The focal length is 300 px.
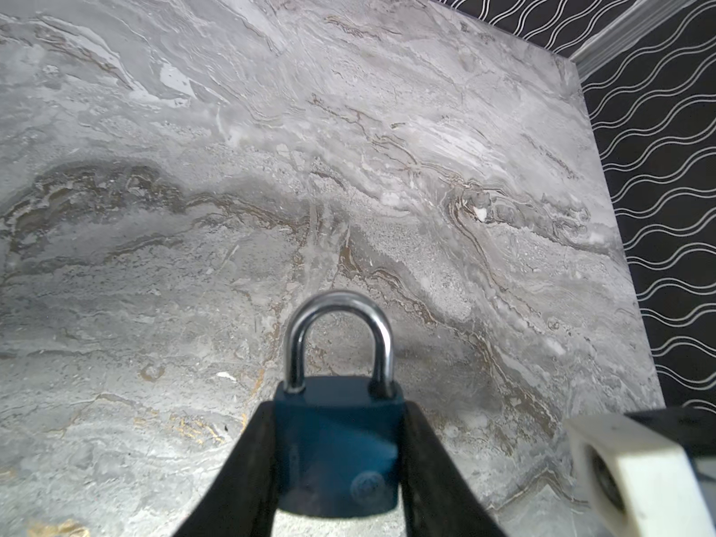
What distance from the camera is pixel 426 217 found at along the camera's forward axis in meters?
0.347

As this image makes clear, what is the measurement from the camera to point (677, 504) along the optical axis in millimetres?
99

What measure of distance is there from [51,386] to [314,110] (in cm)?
30.2

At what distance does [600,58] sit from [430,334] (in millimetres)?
626

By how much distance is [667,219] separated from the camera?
49.5 cm

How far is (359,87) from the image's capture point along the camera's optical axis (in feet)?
1.120

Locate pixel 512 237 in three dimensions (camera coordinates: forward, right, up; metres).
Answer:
(0.400, 0.198, 0.039)

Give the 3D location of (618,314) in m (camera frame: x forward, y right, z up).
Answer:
(0.457, 0.371, -0.061)

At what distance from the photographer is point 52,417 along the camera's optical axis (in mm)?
186

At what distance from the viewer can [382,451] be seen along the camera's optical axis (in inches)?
3.38

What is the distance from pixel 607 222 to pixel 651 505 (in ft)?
1.697

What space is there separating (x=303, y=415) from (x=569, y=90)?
0.682 m

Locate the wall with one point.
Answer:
(709,231)

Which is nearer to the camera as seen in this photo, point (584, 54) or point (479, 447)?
point (479, 447)

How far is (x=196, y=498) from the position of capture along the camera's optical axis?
0.695ft

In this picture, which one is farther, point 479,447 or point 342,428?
point 479,447

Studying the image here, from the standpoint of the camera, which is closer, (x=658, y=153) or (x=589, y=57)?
(x=658, y=153)

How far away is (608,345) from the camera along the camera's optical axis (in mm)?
435
